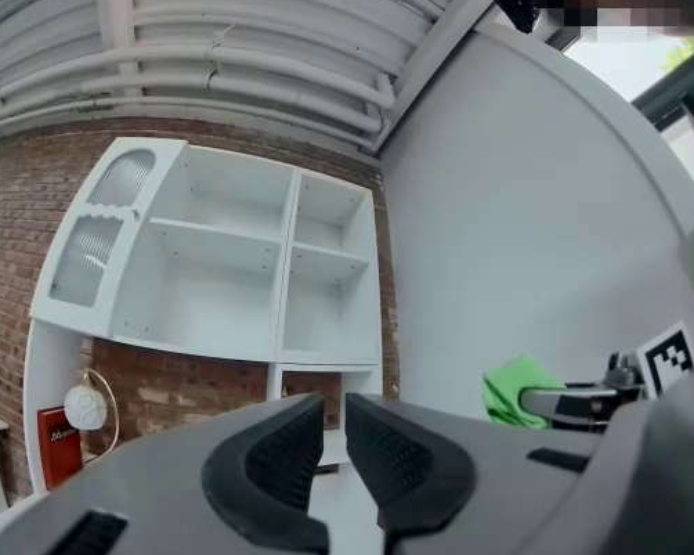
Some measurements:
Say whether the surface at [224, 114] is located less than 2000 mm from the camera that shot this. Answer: Yes.
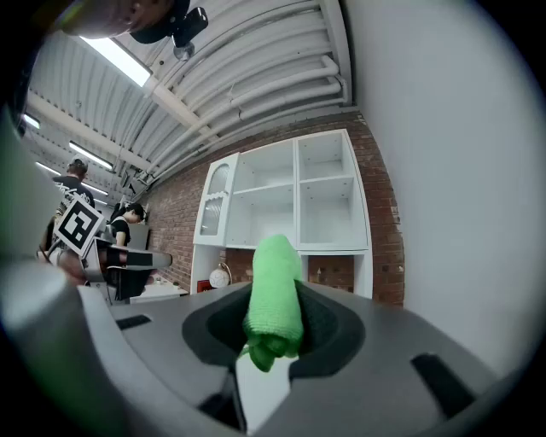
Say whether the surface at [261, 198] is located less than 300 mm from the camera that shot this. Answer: No.
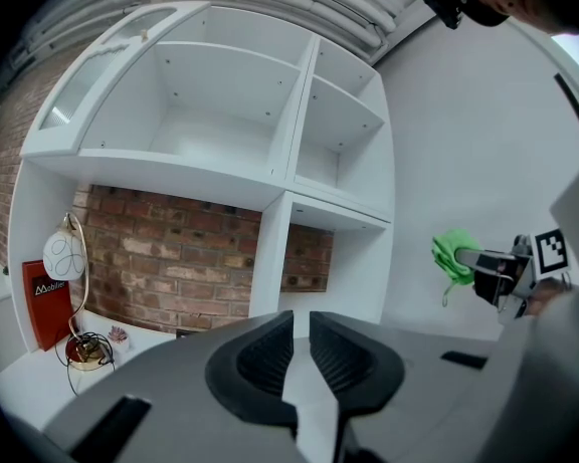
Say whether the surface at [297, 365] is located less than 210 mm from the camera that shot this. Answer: No.
